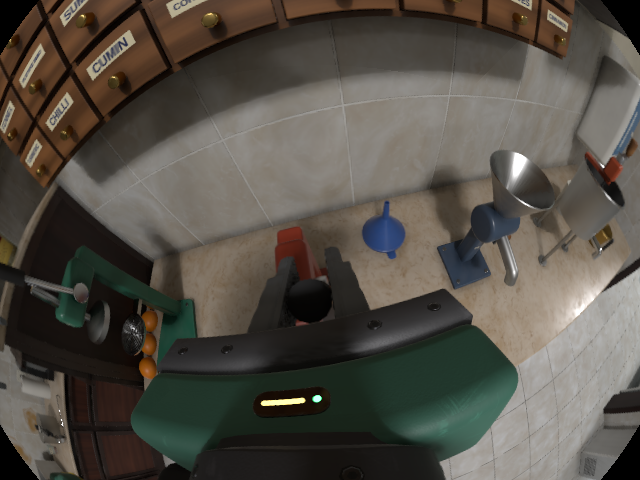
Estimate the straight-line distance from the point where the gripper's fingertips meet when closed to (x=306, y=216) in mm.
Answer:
473

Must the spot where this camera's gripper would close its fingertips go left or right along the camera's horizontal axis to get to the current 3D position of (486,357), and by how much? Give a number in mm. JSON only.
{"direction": "right", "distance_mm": 47}

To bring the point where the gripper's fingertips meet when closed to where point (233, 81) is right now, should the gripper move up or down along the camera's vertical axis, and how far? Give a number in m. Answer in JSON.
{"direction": "up", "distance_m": 0.295}

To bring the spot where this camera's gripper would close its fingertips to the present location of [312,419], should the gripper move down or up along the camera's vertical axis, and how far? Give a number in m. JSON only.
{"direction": "down", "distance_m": 0.017}

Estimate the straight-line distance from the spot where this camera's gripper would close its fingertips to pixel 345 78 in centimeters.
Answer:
34.9

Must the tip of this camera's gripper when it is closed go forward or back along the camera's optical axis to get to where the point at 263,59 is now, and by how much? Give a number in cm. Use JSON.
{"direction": "forward", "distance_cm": 9.1}

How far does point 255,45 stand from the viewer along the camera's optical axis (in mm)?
251

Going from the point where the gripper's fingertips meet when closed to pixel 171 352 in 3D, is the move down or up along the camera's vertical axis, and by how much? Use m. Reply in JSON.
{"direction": "down", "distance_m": 0.023}

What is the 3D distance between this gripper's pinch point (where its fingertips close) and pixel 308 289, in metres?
0.070

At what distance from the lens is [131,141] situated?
1.047ft

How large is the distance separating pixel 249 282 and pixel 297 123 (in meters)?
0.407

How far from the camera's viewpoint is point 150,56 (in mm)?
131

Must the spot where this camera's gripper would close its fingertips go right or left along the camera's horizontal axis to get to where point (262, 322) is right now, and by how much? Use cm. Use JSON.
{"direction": "left", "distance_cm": 2.0}

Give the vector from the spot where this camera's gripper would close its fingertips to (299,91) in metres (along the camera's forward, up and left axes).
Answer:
(0.156, 0.290, 0.030)

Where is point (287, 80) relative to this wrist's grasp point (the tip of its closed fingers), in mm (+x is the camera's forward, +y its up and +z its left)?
(133, 300, 50)

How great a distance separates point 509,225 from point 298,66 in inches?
18.10

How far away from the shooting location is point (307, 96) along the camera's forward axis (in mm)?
351

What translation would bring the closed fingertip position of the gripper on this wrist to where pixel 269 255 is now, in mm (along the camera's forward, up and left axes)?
(411, -21, 131)

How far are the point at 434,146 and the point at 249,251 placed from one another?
58.1 cm

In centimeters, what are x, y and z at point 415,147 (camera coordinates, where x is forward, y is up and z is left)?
(48.6, 23.0, -23.7)
